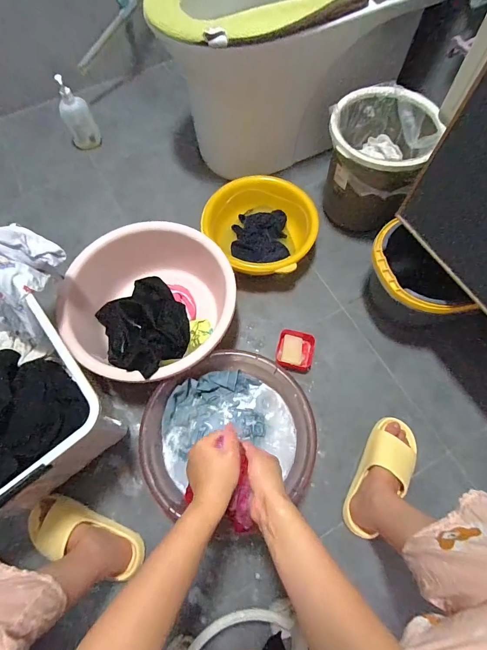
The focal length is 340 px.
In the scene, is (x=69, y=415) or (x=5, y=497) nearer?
(x=5, y=497)

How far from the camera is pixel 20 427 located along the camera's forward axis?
0.677 m

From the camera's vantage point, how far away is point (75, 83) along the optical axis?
1.207m

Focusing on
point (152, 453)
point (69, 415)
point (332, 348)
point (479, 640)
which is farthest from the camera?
point (332, 348)

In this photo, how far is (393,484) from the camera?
0.651 metres

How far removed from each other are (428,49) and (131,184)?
0.923m

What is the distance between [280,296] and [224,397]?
31.7 cm

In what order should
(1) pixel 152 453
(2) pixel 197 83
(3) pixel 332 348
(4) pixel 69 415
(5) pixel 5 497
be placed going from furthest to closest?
(2) pixel 197 83 → (3) pixel 332 348 → (4) pixel 69 415 → (1) pixel 152 453 → (5) pixel 5 497

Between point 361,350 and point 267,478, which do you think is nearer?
point 267,478

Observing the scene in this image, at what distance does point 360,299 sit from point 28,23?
1328mm

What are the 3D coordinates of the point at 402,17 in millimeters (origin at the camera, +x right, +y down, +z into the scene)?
(400, -774, 847)

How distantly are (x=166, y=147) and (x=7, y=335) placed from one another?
2.459 ft

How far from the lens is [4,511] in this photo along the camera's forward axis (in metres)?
0.634

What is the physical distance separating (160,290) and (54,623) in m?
0.628

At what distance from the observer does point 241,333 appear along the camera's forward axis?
0.866 meters

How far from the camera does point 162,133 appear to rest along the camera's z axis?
111.6cm

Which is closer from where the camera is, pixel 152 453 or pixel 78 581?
pixel 78 581

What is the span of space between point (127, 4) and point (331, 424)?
4.640 ft

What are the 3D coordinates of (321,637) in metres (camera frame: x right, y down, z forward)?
(0.077, 0.308, 0.331)

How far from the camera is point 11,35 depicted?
3.479 ft

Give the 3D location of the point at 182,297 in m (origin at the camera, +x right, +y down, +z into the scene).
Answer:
(-0.152, -0.068, 0.837)

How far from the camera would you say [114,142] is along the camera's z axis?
3.849 ft

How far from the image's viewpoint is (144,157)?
1.122 meters
